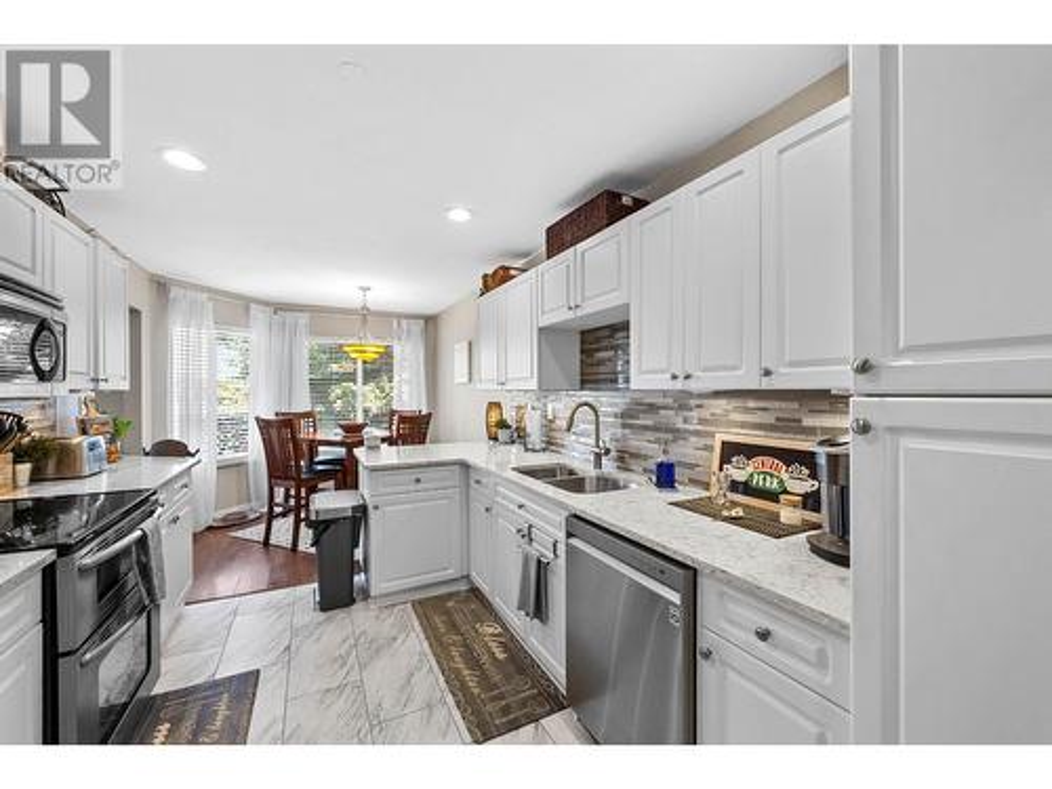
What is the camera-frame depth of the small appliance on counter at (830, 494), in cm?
115.8
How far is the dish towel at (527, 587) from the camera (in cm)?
199.2
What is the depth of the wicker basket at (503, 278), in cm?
335.4
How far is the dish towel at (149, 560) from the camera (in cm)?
171.7
